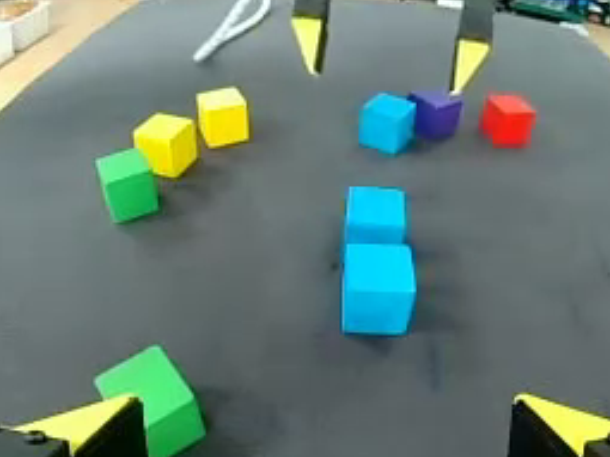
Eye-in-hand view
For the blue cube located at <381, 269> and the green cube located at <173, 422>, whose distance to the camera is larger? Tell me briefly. It would be the blue cube.
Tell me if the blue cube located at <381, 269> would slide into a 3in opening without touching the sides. yes
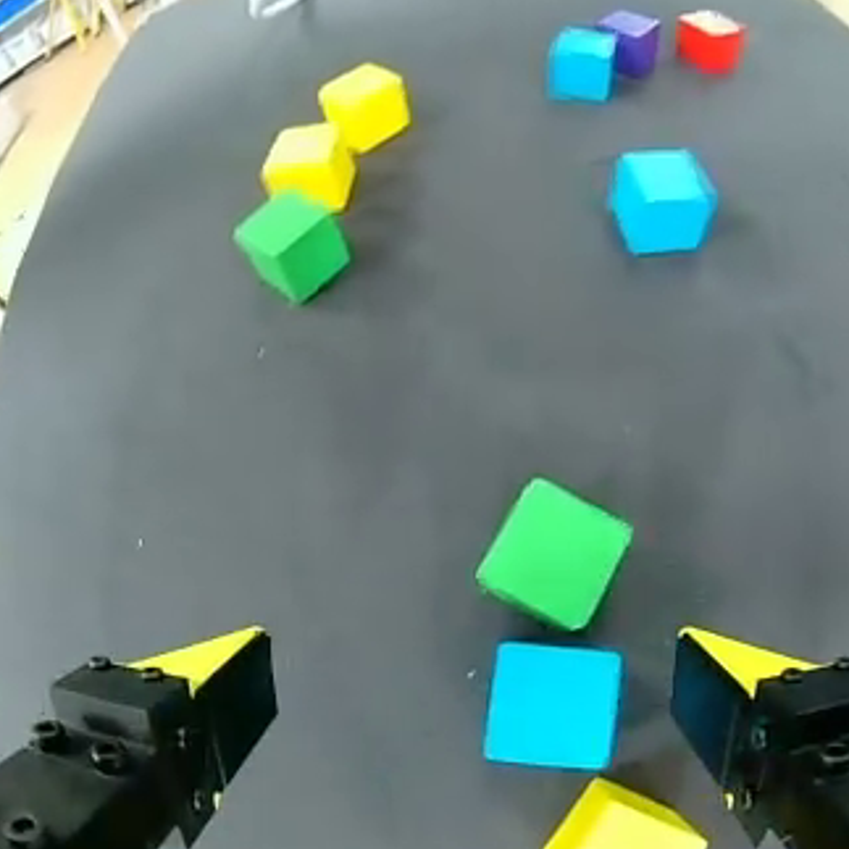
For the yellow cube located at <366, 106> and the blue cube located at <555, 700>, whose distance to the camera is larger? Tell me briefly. It would be the yellow cube.
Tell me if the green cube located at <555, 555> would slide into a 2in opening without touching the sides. yes
